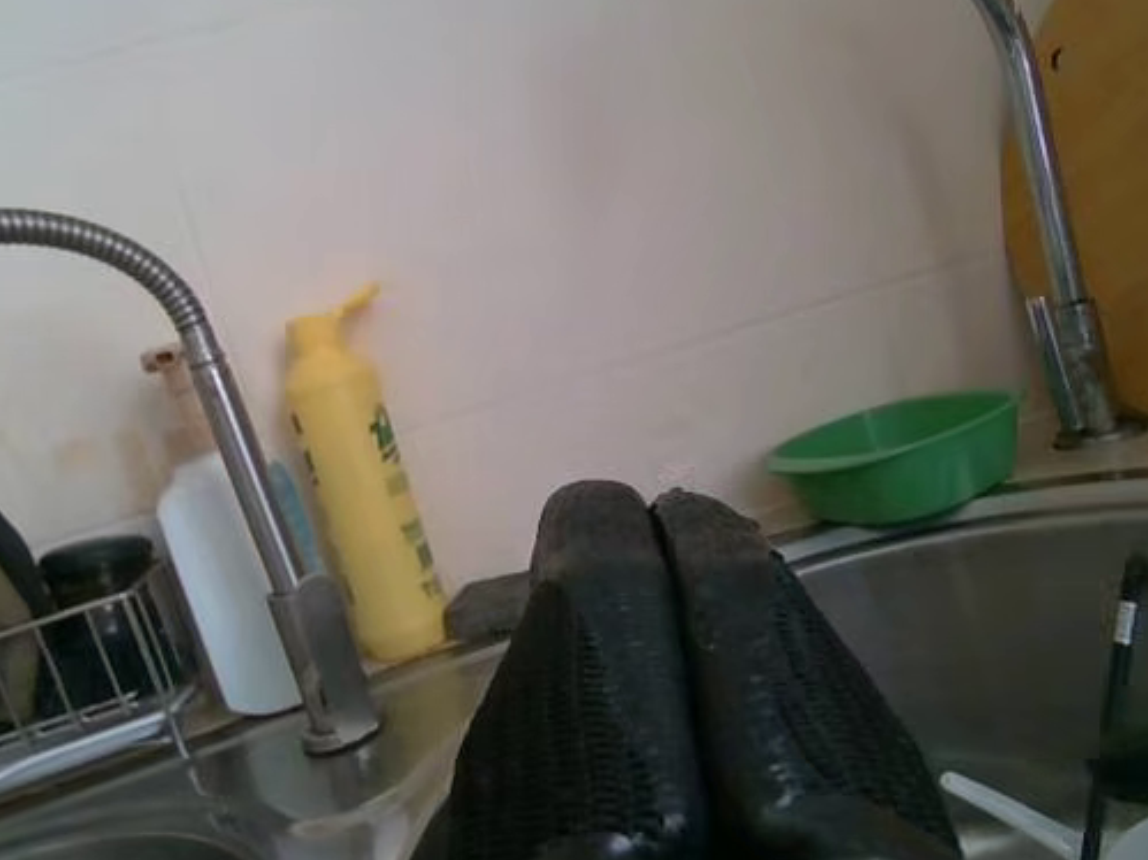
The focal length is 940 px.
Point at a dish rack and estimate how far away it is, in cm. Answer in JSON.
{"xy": [106, 704], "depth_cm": 44.0}
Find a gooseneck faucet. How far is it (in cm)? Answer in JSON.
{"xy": [304, 605], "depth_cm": 40.7}
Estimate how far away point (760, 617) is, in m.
0.069
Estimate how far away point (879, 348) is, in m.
0.606
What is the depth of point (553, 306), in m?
0.552
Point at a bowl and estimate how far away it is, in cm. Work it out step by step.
Location: (902, 461)
Endpoints: (792, 489), (1016, 433)
Size in the image = sqrt((1016 - 792)^2 + (489 - 433)^2) = 231 px
Real size ≈ 12.1 cm
Depth = focal length * real size / size in the image = 940 * 12.1 / 231 = 49.2 cm
